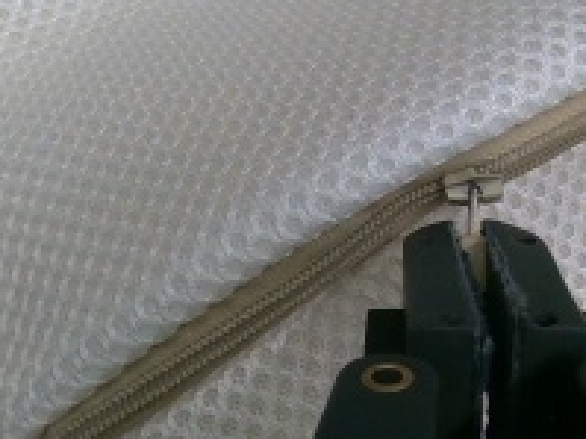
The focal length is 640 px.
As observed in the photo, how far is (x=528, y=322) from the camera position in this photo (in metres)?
0.07

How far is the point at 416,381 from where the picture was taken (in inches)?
2.68

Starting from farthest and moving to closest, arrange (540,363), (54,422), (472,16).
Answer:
(472,16) → (54,422) → (540,363)

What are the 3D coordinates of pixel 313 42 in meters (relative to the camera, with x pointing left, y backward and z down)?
(-0.005, -0.132, -0.036)

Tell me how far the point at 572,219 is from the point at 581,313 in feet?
0.15

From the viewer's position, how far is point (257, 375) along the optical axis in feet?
0.32

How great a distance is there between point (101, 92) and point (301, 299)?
0.196 feet

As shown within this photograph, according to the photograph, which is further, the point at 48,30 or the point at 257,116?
the point at 48,30

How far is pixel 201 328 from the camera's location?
9.8 cm

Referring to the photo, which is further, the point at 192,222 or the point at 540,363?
the point at 192,222

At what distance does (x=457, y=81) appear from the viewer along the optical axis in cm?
10.7

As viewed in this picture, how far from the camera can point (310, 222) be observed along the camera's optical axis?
97 millimetres

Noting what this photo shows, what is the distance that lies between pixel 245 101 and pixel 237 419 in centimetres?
5.7

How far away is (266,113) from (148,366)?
0.154ft

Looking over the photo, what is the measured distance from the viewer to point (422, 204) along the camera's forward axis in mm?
103

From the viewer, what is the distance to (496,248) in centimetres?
8.9

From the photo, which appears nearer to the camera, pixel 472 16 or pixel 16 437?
pixel 16 437

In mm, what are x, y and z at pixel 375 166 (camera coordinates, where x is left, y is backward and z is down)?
(-13, -98, -8)

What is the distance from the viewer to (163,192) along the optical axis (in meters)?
0.11

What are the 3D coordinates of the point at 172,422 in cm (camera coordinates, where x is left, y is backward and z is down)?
(1.7, -9.6, 3.0)

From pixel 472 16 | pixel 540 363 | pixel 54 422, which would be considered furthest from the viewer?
pixel 472 16

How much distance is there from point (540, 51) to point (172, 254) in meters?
0.07
